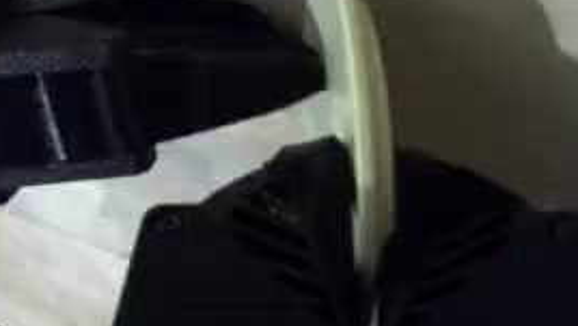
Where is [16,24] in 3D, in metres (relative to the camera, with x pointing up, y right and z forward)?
(0.039, -0.076, 0.227)

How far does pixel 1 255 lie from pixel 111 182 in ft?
0.729

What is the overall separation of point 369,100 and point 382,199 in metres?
0.023

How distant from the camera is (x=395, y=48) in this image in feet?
0.761

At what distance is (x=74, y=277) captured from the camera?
0.509 m

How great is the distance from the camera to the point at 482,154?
0.748ft

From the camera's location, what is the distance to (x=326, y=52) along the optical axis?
217mm

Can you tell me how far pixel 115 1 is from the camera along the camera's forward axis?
25.6 centimetres

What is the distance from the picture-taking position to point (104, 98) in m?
0.203

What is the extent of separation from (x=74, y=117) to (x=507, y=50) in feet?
0.374

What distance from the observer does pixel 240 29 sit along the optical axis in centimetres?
24.4

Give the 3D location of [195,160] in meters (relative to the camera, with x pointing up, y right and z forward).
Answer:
(0.001, -0.040, 0.345)

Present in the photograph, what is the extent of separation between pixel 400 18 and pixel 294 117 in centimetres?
6.8

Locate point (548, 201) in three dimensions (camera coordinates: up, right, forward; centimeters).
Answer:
(-1.1, 7.3, 21.9)

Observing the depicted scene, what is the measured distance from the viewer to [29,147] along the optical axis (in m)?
0.212

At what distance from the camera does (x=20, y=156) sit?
0.702 feet
